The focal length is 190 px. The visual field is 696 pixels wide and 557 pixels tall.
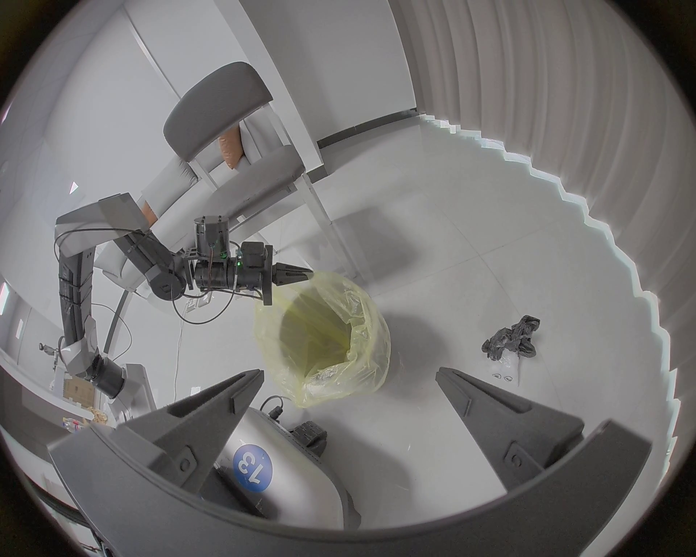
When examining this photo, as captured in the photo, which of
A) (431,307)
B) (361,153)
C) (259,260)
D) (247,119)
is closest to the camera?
(259,260)

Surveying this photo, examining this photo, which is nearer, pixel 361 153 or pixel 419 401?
pixel 419 401

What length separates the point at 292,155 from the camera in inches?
16.37

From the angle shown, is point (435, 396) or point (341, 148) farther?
point (341, 148)

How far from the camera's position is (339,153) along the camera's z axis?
1.462m

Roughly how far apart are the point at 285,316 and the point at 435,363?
16.42 inches

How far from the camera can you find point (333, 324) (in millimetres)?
474

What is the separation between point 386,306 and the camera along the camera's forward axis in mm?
606

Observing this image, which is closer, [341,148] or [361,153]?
[361,153]

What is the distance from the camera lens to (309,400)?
0.862ft

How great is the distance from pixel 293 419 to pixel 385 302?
48.3cm

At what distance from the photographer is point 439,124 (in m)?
1.290

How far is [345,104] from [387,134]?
50.0cm

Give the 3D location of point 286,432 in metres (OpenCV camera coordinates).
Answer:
(-0.138, 0.341, 0.335)

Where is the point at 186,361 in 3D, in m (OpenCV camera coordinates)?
(-0.889, 0.453, 0.782)

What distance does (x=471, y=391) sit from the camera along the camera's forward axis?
6.2cm

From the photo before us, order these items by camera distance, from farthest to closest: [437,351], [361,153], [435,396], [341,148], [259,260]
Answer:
[341,148] > [361,153] > [437,351] > [435,396] > [259,260]

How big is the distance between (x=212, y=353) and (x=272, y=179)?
84.7 cm

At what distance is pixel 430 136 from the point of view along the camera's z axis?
46.64 inches

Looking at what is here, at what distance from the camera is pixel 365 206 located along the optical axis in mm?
923

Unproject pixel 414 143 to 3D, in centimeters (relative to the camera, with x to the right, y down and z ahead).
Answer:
(49.6, -101.0, 117.6)

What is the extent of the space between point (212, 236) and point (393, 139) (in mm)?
1634

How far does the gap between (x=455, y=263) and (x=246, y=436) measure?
75.8 centimetres
